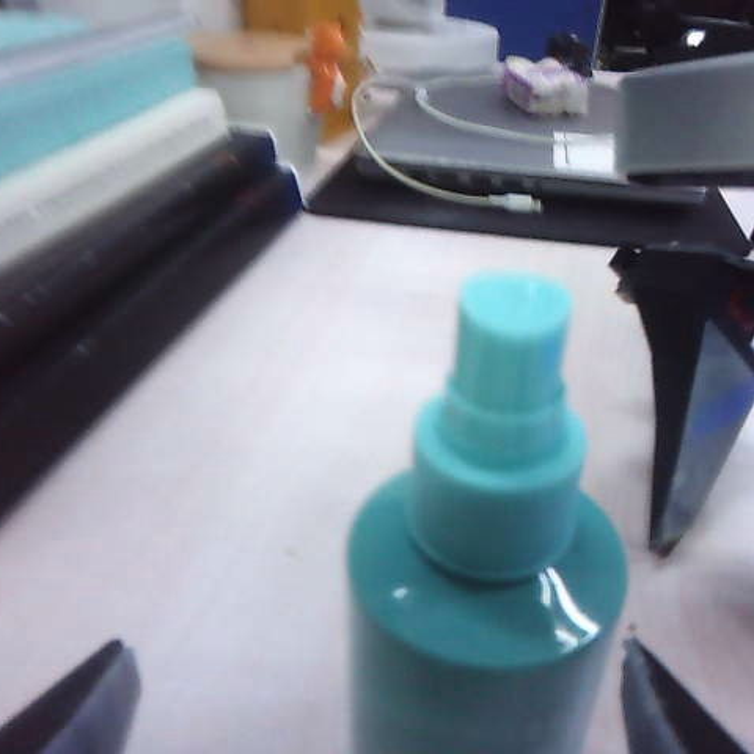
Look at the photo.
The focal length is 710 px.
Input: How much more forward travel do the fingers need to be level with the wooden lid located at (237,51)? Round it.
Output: about 16 in
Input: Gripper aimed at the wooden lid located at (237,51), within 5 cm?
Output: nope
